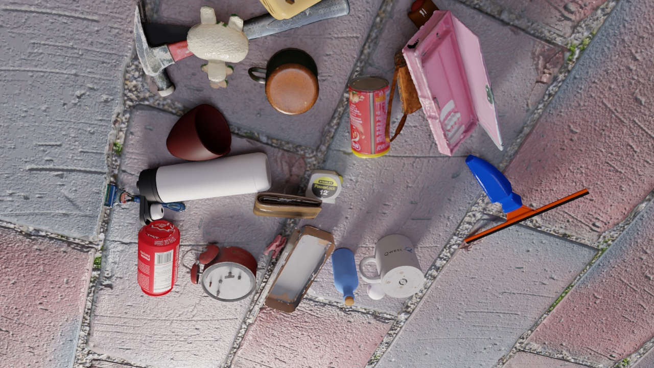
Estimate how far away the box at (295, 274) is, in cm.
93.8
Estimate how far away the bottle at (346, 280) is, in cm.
92.2
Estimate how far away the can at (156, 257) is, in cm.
89.9
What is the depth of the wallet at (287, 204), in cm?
85.9
